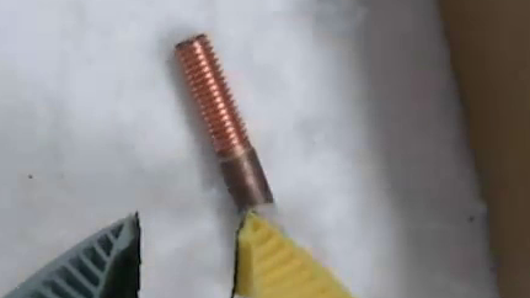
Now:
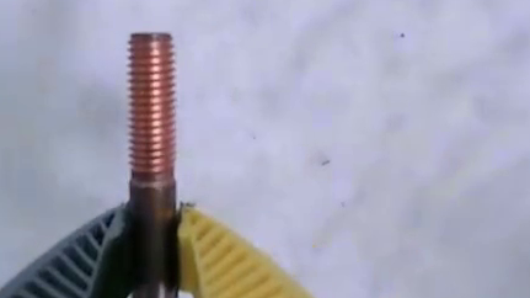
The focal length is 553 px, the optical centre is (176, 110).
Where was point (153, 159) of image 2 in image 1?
moved
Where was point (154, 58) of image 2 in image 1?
moved
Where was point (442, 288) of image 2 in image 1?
out of view
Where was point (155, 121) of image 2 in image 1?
moved
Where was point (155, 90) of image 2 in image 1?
moved
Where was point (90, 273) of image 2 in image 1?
on the gripper
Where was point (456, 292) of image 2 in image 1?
out of view
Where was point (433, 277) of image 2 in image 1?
out of view
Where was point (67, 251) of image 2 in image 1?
on the gripper
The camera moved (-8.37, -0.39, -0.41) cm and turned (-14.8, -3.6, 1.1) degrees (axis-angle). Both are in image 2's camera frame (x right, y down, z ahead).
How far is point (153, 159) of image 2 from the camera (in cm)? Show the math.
In image 1: it moved, so can't triangulate
Depth by eye ≈ 11.4 cm
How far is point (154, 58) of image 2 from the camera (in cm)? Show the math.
In image 1: it moved, so can't triangulate
Depth by eye ≈ 10.9 cm
